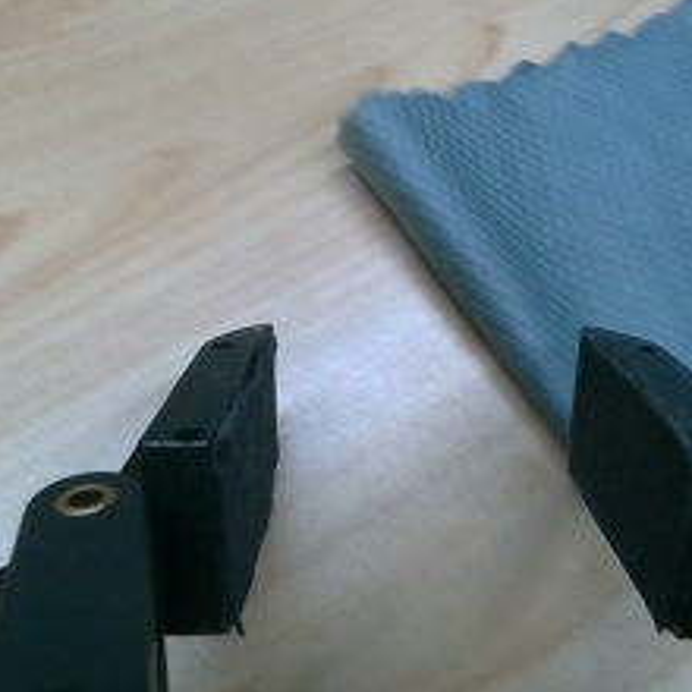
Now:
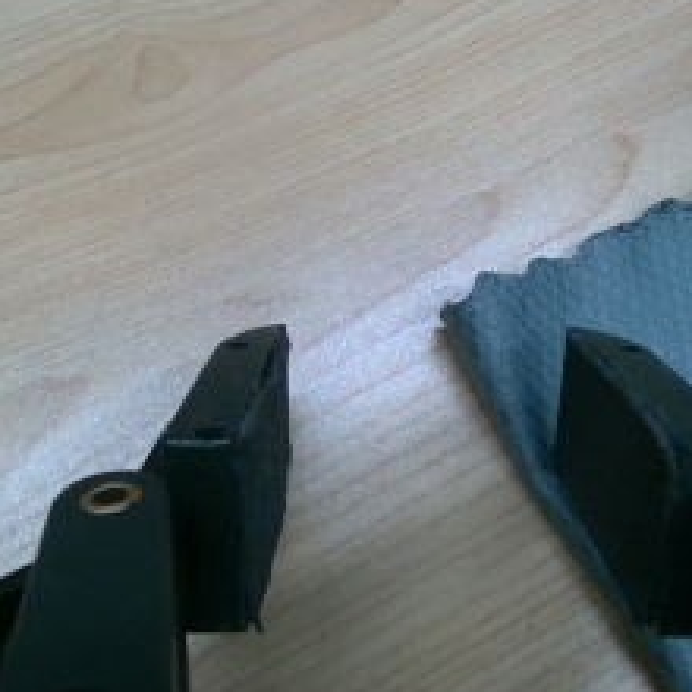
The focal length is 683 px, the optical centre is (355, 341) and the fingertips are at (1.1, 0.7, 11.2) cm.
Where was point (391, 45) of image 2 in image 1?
out of view
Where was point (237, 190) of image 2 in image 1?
[161, 73]
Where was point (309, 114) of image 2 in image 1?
[220, 16]
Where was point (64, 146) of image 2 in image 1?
[3, 45]
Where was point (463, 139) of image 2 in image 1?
[354, 30]
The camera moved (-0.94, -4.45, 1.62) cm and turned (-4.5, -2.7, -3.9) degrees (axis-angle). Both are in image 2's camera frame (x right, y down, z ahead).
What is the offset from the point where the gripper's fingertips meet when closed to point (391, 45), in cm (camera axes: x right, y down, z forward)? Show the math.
Match in image 1: out of view, so can't triangulate
Depth by eye ≈ 14.7 cm
Right of the camera = (x - centre x) · depth / focal length = (391 - 355) · 14.7 / 683 = 0.8 cm
Down from the camera = (y - centre y) · depth / focal length = (45 - 341) · 14.7 / 683 = -6.4 cm
Offset = (right, down, depth) - fingertips = (0.8, -6.4, 14.7) - (1.1, 0.7, 11.2) = (-0.3, -7.1, 3.5) cm
Between the fingers? no
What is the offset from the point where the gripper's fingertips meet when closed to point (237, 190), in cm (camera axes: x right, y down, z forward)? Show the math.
Match in image 1: (161, 73)
Lens distortion: small
With the camera's turn undone = (161, 73) rotated by (4.5, 2.7, 3.9) degrees = (210, 1)
Shift in y = 1 - 190 = -189 px
Pixels from centre = 1 - 341 = -340 px
Depth = (focal length · move down - pixels from centre · move ahead) / shift = (683 · (-4.45) - (-340) · 1.62) / (-189) = (-3039.35 - (-550.8)) / (-189) = -2488.55 / (-189) = 13.2 cm
Right of the camera = (x - centre x) · depth / focal length = (237 - 355) · 13.2 / 683 = -2.3 cm
Down from the camera = (y - centre y) · depth / focal length = (190 - 341) · 13.2 / 683 = -2.9 cm
Offset = (right, down, depth) - fingertips = (-2.3, -2.9, 13.2) - (1.1, 0.7, 11.2) = (-3.4, -3.6, 2.0) cm
Between the fingers? no
